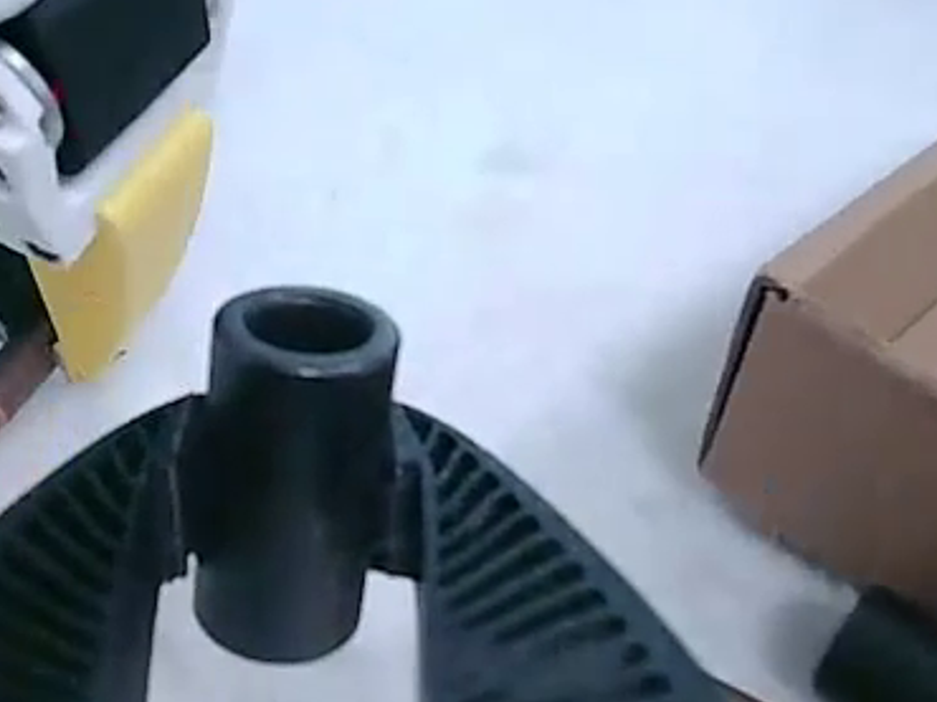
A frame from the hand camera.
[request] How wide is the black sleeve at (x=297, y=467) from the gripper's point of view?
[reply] 2.3 centimetres
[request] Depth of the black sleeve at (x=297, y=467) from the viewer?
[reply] 11.7 centimetres
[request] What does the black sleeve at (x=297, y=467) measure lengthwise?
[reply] 4.2 centimetres
